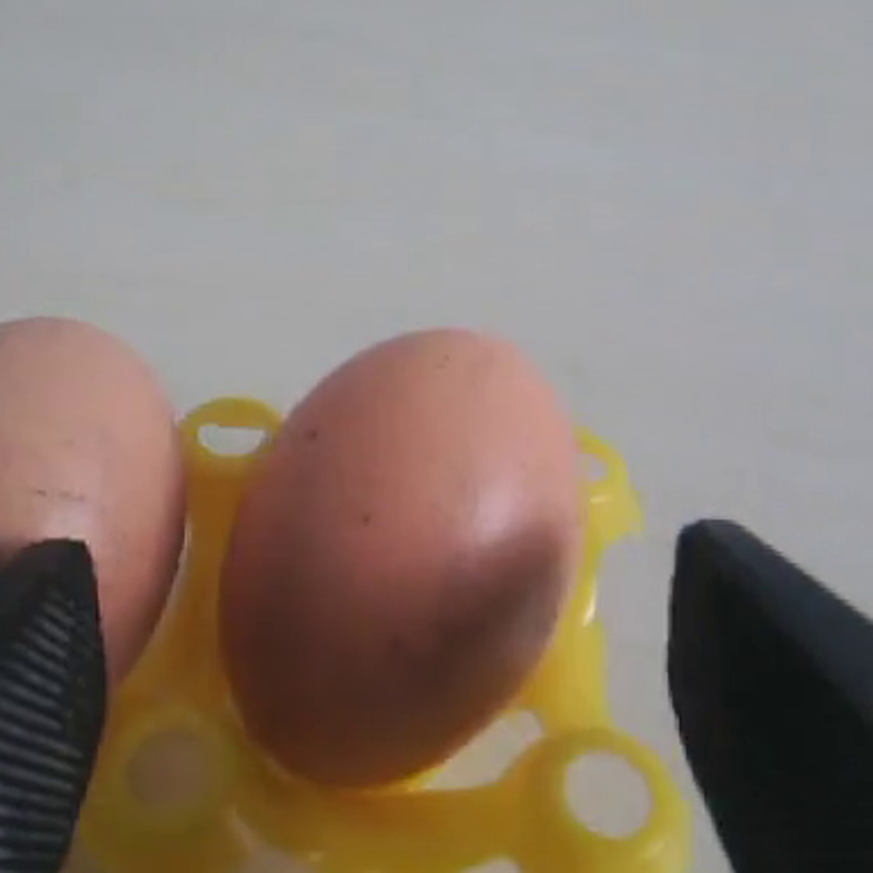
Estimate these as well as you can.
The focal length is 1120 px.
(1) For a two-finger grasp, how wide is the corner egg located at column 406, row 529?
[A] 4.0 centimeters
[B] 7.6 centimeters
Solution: A
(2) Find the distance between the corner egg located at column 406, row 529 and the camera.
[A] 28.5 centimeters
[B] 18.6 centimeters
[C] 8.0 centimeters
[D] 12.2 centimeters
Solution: D
